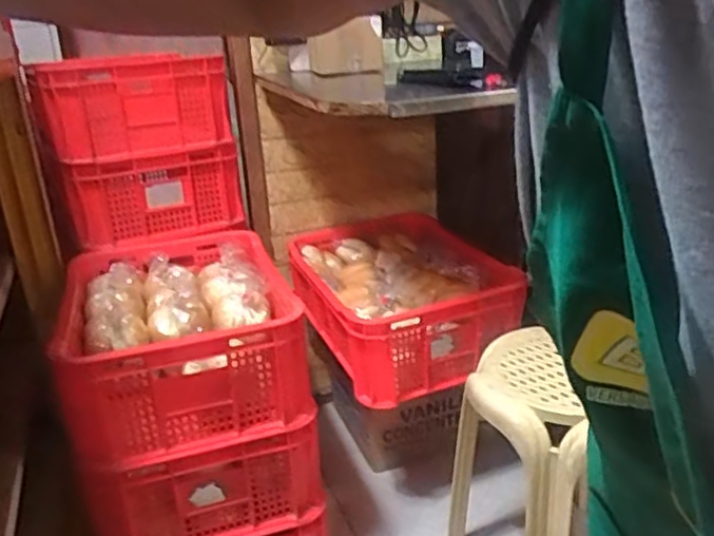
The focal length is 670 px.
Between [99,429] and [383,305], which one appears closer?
[99,429]

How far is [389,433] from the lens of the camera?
144.5 cm

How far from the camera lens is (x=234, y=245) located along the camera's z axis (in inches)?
51.57

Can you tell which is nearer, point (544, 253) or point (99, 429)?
point (544, 253)

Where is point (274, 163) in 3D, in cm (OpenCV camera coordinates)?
(-17.9, -23.0, 147.7)

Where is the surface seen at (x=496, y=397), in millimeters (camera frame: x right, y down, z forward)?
(206, 191, 989)

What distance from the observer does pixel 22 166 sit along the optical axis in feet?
3.858

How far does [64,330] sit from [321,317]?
49.7 centimetres

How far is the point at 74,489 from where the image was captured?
108.6cm

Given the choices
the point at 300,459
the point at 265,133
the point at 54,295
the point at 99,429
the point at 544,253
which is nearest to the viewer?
the point at 544,253

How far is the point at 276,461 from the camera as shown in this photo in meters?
1.050

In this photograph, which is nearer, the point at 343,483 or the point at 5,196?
the point at 5,196

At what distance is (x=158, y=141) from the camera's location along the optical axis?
133.3 centimetres

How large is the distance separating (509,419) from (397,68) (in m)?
0.819

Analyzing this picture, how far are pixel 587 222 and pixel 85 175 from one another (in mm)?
1190

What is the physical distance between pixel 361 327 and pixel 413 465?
0.445 metres

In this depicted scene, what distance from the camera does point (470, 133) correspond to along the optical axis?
1.487 m

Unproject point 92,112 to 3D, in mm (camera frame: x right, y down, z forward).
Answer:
(-484, -285, 1246)

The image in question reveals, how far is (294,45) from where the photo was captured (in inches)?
54.77

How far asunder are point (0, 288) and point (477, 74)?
0.887 meters

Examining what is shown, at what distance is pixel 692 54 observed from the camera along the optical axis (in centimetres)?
18.7

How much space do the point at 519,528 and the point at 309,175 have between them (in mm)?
852

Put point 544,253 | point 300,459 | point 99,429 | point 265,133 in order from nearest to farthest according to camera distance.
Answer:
point 544,253 → point 99,429 → point 300,459 → point 265,133
